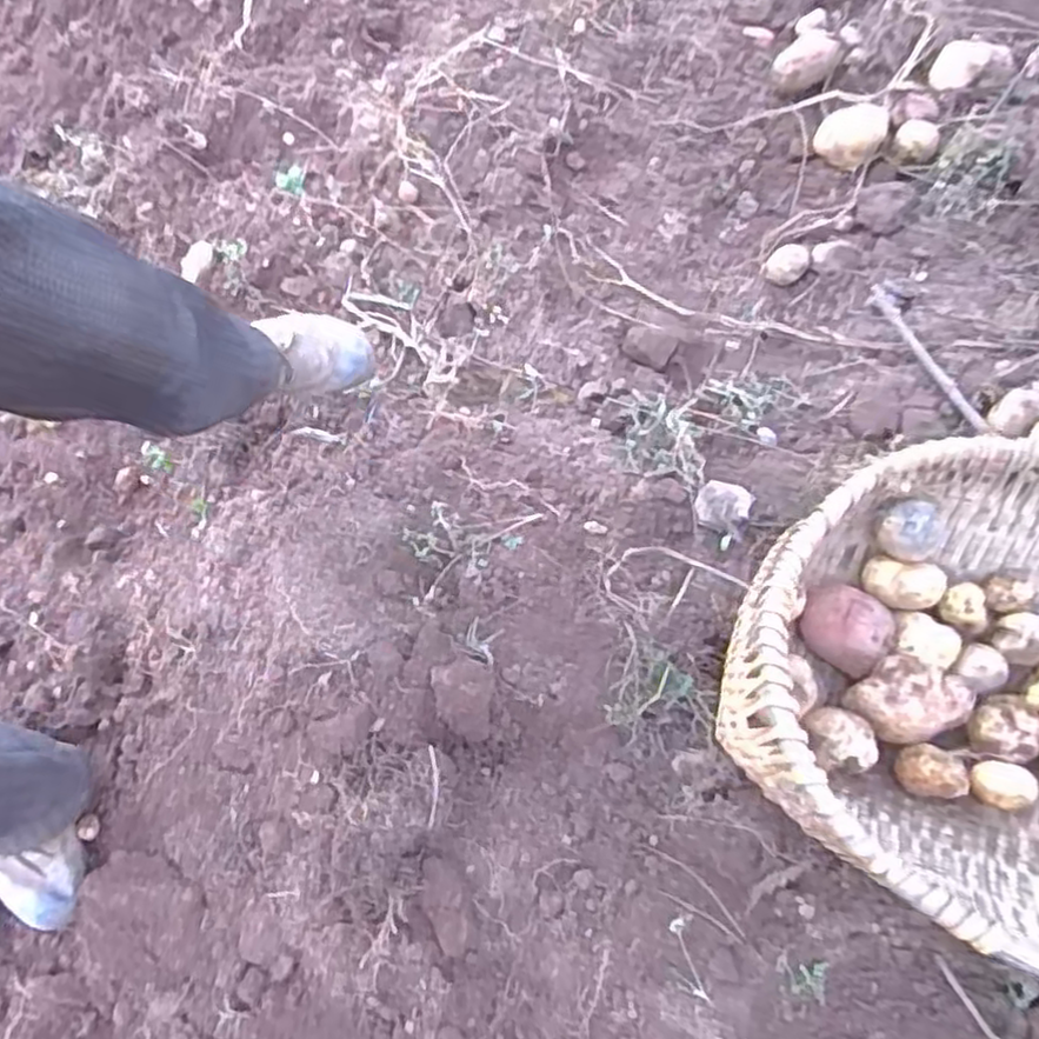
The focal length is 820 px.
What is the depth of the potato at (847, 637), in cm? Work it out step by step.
Edges: (806, 601), (888, 652)
Actual size ≈ 9.4 cm
Apparent size = √((888 − 806)² + (652 − 601)²) = 97 px
Distance = focal length × actual size / apparent size = 820 × 9.4 / 97 = 79.5 cm
